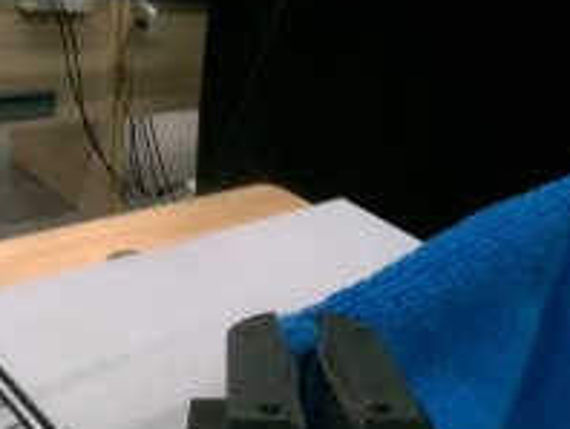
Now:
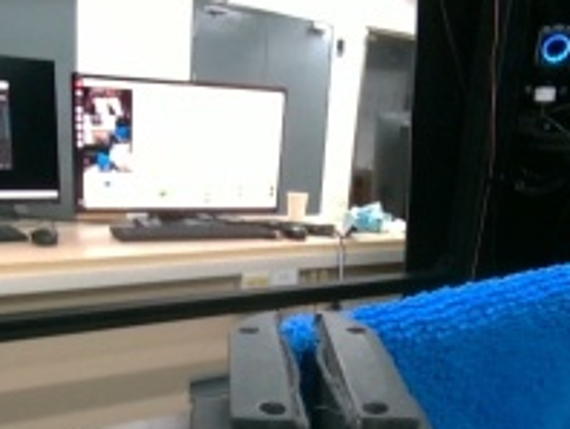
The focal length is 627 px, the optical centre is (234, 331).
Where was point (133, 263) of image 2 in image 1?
out of view
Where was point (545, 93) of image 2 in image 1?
out of view
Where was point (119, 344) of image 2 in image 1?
out of view
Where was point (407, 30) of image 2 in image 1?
out of view
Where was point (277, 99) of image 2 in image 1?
out of view
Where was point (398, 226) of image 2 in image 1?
out of view
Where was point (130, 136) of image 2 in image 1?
out of view
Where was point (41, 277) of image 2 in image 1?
out of view
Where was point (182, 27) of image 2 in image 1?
out of view
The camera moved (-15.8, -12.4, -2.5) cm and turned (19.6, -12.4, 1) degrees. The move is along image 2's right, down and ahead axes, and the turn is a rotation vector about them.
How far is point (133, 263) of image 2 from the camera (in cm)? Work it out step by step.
Same point in image 1: out of view, so can't triangulate
Depth: about 138.3 cm
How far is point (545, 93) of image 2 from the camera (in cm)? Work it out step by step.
Same point in image 1: out of view, so can't triangulate
Depth: about 138.9 cm
